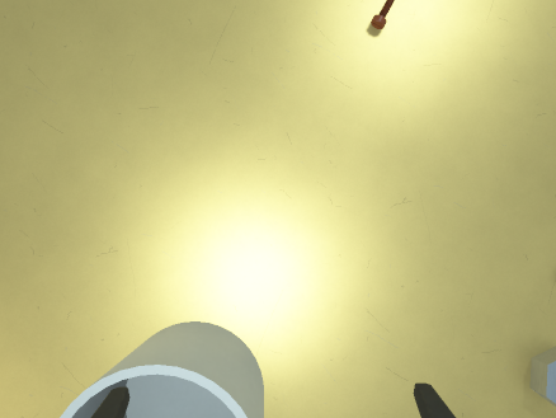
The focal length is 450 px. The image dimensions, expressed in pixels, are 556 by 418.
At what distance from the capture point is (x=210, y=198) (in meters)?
0.233

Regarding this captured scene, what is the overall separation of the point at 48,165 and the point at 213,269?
10.0 centimetres

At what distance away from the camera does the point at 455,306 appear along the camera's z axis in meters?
0.232

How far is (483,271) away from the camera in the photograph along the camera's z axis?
234mm

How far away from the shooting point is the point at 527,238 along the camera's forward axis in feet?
0.774

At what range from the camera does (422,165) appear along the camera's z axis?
23.7 cm

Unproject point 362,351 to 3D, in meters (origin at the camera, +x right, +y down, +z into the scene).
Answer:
(0.043, 0.072, 0.229)

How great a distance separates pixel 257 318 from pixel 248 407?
0.075m

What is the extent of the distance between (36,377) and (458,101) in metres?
0.258

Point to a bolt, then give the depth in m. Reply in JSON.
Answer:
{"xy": [380, 18], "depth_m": 0.235}

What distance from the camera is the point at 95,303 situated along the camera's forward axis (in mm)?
227

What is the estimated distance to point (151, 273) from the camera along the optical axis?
9.01 inches

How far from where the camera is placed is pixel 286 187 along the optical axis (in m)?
0.234

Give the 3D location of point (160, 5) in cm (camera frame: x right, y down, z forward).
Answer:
(-6.3, -10.9, 24.0)
